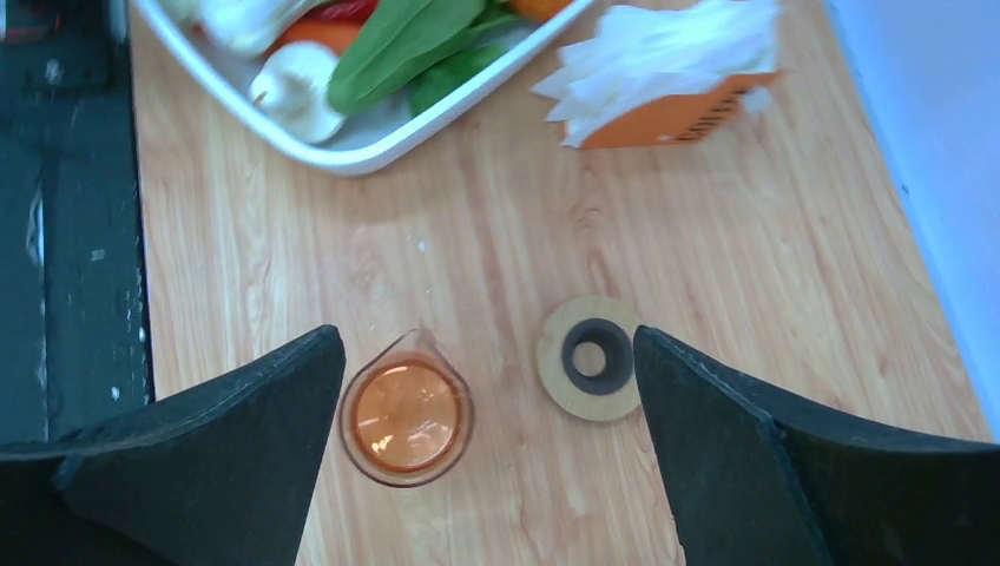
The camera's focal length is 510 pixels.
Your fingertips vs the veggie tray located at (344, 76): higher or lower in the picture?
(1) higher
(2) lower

2

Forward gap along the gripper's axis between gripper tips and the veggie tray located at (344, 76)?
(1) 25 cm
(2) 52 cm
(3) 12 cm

1

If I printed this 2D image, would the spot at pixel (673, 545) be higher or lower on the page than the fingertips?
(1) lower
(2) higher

1

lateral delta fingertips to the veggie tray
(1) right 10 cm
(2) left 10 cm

2

